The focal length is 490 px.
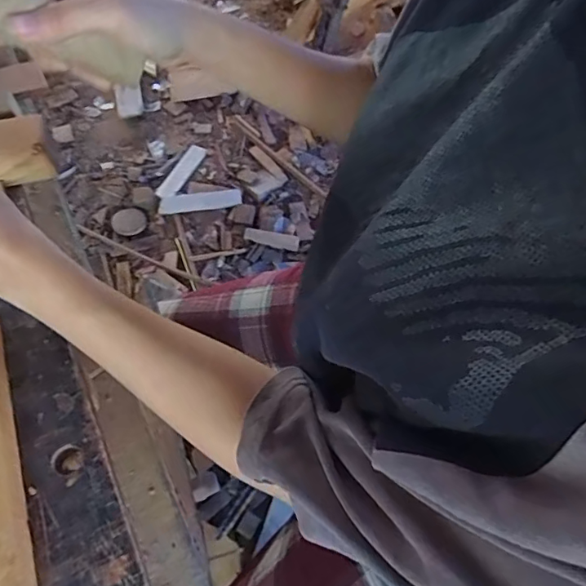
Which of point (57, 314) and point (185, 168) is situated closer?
point (57, 314)

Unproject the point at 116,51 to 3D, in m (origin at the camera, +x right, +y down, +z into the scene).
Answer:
(-0.115, -0.157, 0.321)

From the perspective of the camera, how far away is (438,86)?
24.8 cm

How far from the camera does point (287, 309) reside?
22.41 inches

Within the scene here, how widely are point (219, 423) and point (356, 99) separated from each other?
0.294m

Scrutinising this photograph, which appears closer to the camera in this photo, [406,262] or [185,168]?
[406,262]

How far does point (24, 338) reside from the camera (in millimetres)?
384

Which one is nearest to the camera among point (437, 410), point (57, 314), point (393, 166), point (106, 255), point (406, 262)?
point (437, 410)

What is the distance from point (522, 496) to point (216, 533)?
0.928 m

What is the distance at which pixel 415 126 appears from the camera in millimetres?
260

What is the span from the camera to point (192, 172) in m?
1.345

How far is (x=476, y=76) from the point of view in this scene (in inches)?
9.03

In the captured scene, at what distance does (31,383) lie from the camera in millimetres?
368

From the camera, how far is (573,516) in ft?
0.404

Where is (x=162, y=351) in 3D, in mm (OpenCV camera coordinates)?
(-82, 36, 309)

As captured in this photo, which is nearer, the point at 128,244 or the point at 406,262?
the point at 406,262

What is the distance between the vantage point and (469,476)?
15.6 cm

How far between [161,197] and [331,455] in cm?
115.3

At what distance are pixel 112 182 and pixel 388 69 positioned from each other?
1185mm

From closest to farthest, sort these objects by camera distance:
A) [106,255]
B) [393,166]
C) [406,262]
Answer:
1. [406,262]
2. [393,166]
3. [106,255]

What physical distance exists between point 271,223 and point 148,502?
3.002ft

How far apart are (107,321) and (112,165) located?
46.28 inches

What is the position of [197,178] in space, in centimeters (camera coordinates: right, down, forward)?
(-25.7, -31.0, 133.8)
